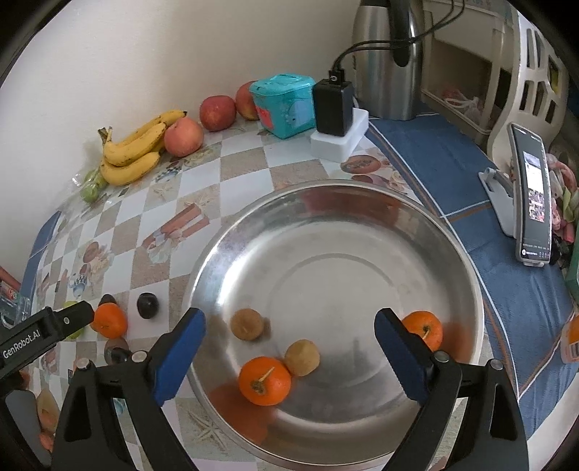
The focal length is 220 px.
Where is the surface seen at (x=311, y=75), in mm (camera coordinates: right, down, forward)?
(49, -379, 373)

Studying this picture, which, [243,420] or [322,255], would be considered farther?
[322,255]

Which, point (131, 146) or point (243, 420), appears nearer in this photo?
point (243, 420)

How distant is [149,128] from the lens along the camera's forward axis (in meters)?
0.32

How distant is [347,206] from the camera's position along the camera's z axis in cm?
20.1

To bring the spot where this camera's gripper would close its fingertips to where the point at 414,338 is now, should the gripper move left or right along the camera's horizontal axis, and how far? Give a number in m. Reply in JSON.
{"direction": "right", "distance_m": 0.052}

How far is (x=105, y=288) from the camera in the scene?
0.731 ft

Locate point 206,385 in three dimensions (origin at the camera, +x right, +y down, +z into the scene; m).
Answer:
(-0.058, 0.097, 0.128)

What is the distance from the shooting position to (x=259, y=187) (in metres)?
0.26

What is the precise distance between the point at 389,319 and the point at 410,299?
0.09 m

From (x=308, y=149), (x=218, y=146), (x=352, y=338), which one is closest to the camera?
(x=352, y=338)

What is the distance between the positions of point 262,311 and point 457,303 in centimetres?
16.3

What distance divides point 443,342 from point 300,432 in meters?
0.13

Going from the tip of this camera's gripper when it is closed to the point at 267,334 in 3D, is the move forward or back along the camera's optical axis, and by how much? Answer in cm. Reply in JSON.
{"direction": "forward", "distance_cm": 4.1}

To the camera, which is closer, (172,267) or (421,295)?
(421,295)

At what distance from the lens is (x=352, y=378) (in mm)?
141

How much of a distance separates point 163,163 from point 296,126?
251 millimetres

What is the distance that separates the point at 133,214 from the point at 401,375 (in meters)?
0.37

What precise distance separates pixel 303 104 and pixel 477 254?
0.949 feet

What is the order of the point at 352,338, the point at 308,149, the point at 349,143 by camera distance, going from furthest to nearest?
the point at 308,149 → the point at 349,143 → the point at 352,338

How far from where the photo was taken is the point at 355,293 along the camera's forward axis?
176 mm

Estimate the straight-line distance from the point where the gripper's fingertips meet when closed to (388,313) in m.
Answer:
0.06

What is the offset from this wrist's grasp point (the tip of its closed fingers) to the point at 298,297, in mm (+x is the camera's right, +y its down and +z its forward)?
(8, 4, 53)

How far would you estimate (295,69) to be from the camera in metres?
0.36

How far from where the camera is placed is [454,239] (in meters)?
0.15

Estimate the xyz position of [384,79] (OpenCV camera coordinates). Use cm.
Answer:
(16.0, -28.1, 26.2)

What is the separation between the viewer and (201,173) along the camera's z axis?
0.961 ft
